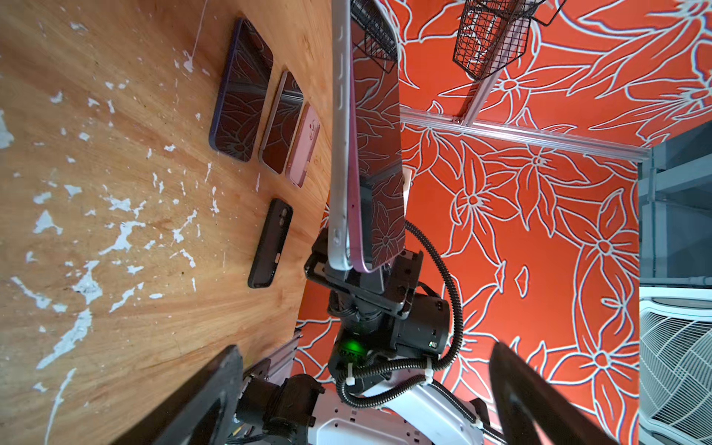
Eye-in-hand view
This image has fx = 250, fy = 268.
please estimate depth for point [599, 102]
Roughly 65.1 cm.

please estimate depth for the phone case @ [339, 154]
Roughly 12.9 cm.

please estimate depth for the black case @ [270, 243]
Roughly 45.6 cm.

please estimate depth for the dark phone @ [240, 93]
Roughly 30.3 cm.

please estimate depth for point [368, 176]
Roughly 13.9 cm.

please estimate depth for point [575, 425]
Roughly 6.2 cm.

